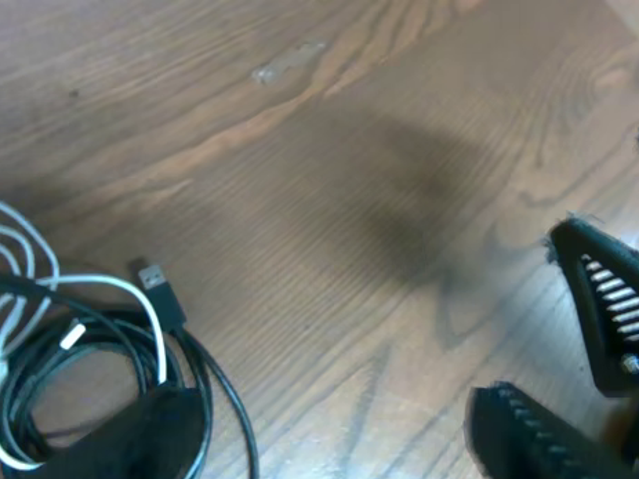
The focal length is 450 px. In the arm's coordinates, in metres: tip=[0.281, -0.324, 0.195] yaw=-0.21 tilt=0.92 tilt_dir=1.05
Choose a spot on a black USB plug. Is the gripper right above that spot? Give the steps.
Black USB plug: pixel (158, 287)
Where the gripper would land: (213, 429)
Error right in the picture ≈ -0.042 m
Error up in the picture ≈ 0.076 m
Picture right, in the arm's axes = (cos(yaw), sin(yaw)) = (cos(-0.21), sin(-0.21)) = (0.978, -0.208)
Picture up, in the arm's axes = (-sin(yaw), cos(yaw)) = (0.208, 0.978)
Move = error right · picture right + error up · picture up = -0.042 · (0.978, -0.208) + 0.076 · (0.208, 0.978) = (-0.025, 0.083) m
Target = tip + move = (0.281, -0.324) + (-0.025, 0.083) = (0.256, -0.241) m
Distance to move = √((-0.025)² + 0.083²) = 0.087 m
Lined up (within 0.02 m)? 0.087 ≥ 0.02, so no
